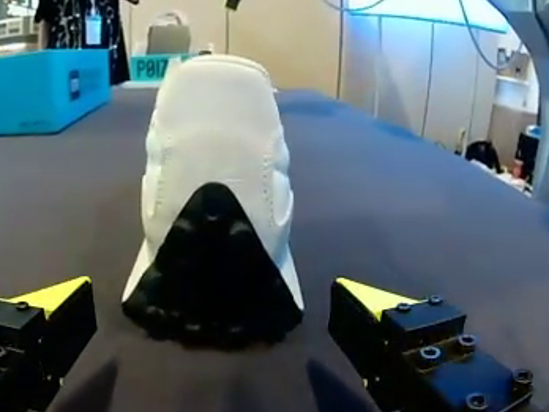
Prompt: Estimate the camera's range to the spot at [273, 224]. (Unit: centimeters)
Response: About 13.2 centimeters.

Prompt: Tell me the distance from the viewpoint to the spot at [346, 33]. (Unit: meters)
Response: About 2.047 meters.

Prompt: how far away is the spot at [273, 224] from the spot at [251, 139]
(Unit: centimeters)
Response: About 3.5 centimeters.

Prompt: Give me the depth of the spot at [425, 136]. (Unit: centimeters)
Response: About 249.8 centimeters.

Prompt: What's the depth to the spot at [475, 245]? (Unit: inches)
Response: About 9.4 inches.

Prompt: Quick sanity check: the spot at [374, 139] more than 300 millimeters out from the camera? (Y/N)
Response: Y.

